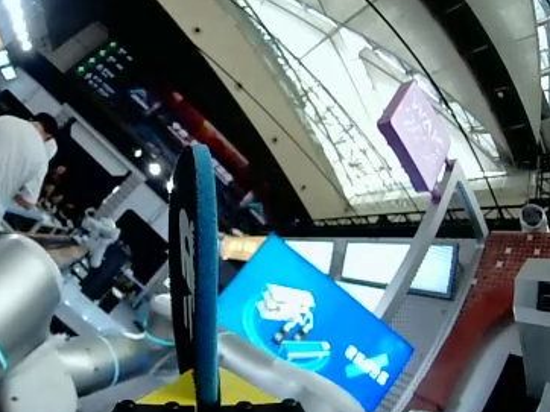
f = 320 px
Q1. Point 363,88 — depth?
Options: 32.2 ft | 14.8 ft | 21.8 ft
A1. 14.8 ft

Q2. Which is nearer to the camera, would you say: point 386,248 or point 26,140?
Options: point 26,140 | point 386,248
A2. point 26,140

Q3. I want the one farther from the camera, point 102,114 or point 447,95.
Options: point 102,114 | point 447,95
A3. point 102,114

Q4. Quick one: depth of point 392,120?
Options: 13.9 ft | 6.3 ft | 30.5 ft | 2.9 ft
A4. 6.3 ft

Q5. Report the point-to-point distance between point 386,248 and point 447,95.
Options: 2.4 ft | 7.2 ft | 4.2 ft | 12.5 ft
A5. 7.2 ft

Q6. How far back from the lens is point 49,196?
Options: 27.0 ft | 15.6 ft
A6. 15.6 ft

